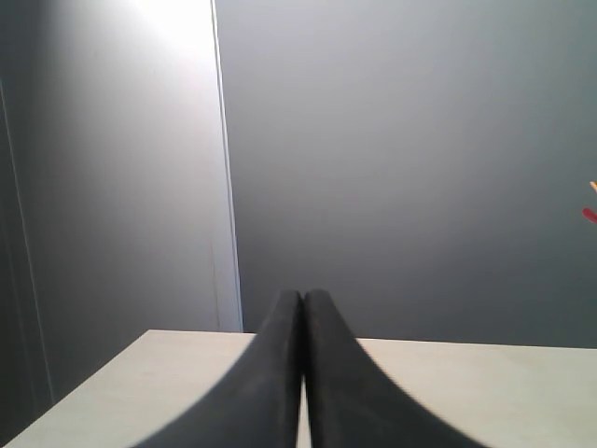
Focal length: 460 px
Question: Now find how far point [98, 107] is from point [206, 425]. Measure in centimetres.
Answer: 88.7 centimetres

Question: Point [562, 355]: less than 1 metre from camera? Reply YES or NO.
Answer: YES

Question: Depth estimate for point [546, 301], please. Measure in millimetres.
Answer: 834 millimetres

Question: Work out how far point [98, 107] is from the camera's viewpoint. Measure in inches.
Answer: 33.5 inches

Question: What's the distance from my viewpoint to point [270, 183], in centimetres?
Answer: 83.6 centimetres

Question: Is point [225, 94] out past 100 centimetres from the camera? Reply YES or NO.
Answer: NO

